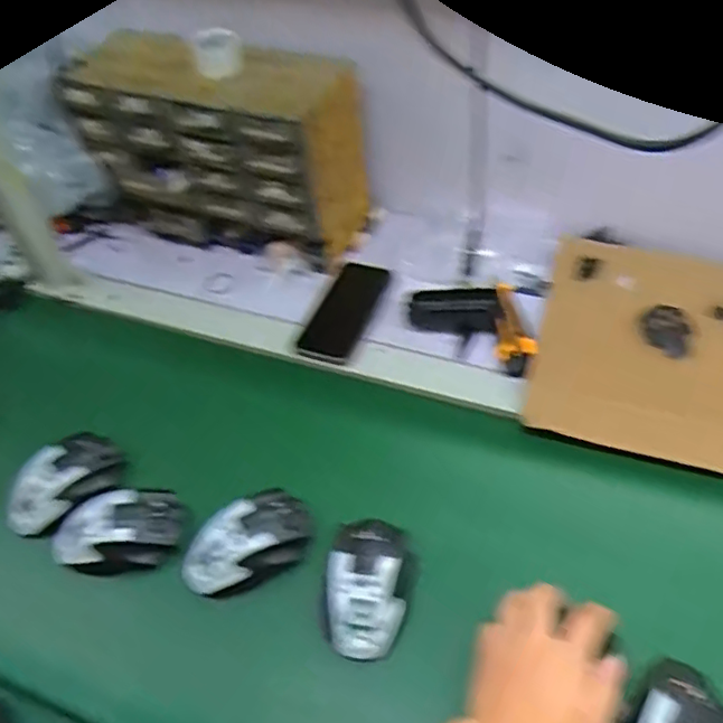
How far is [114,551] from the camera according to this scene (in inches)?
25.83

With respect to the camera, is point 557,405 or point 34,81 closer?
point 557,405

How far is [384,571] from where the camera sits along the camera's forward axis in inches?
22.62

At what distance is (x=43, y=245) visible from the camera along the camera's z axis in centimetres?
87.1

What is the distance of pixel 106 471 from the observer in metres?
0.715

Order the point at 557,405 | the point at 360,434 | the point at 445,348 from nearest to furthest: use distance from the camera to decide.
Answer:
the point at 557,405
the point at 445,348
the point at 360,434

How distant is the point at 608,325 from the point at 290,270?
394 mm

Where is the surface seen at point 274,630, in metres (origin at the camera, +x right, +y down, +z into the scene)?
(-0.092, 0.285, 0.717)

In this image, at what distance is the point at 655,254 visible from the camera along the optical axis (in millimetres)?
783

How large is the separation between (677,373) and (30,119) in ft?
2.670

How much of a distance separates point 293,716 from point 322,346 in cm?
41.7

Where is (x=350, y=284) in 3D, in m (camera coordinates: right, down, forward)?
(-0.013, -0.096, 0.849)

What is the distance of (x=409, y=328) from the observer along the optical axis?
0.792 meters

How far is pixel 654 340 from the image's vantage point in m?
0.730

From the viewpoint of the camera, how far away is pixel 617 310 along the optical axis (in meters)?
0.747

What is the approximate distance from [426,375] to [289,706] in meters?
0.394

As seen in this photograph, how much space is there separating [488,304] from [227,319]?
0.400 meters

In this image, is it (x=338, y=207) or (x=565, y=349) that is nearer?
(x=565, y=349)

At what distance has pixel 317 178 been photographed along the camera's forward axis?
0.760 meters

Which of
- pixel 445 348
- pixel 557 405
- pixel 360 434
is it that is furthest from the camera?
pixel 360 434

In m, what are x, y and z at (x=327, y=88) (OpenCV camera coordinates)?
(-0.037, -0.298, 0.740)

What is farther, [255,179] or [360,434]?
[360,434]

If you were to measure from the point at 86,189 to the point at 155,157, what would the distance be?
139 mm
